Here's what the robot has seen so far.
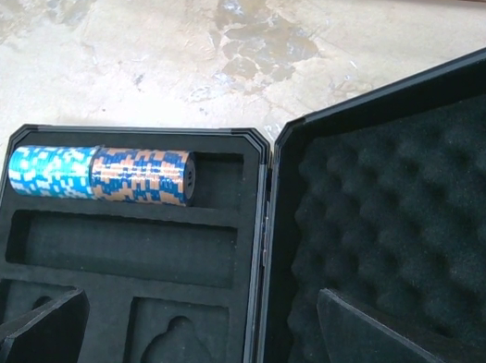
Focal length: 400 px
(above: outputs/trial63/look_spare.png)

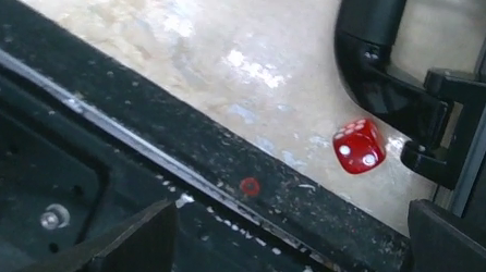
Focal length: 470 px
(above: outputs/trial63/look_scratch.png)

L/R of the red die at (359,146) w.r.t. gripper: Right.
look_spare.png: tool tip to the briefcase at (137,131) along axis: 17 cm.
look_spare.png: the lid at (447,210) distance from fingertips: 12 cm.
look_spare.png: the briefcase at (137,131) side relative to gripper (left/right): Left.
